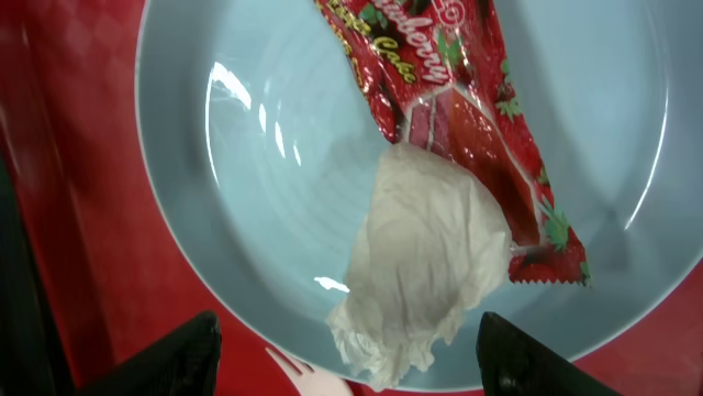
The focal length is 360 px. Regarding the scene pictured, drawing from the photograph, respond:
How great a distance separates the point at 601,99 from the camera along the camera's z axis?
104 millimetres

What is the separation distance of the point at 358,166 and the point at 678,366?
13.3 centimetres

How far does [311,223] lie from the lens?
5.65 inches

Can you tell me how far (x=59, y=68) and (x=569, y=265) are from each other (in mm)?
219

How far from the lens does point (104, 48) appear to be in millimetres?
154

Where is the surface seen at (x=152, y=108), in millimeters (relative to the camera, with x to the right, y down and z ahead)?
(-72, -33, 131)

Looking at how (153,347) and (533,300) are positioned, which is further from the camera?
(533,300)

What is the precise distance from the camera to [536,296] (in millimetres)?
123

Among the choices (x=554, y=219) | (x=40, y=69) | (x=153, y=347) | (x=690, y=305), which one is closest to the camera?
(x=153, y=347)

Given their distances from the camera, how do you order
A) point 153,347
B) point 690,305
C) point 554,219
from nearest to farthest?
point 153,347 → point 554,219 → point 690,305

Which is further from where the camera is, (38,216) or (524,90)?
(38,216)

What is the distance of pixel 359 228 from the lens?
4.99 inches

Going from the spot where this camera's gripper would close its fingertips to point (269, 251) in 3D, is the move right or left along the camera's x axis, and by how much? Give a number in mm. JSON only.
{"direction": "left", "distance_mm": 33}

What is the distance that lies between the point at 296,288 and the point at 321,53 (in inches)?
3.69

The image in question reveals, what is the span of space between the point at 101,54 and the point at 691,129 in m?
0.213

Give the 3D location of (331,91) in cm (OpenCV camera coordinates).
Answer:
(-0.6, -3.8, 12.9)

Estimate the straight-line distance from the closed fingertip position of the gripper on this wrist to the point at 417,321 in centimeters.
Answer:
2.4

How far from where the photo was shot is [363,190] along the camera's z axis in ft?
0.442

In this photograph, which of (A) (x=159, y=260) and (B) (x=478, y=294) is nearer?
(B) (x=478, y=294)

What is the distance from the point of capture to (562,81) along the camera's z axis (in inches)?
4.19

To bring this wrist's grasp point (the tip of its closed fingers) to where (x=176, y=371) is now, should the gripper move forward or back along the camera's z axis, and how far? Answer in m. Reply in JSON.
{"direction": "back", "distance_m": 0.023}

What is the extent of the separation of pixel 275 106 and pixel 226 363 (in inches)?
5.17

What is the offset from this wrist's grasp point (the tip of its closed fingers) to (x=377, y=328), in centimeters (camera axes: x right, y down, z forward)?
(1.0, 0.8, 2.1)

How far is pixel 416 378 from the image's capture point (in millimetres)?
133

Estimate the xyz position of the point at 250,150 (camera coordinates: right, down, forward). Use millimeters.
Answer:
(-39, -19, 143)

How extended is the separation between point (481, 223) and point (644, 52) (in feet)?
0.212

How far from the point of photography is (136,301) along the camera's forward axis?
7.35 inches
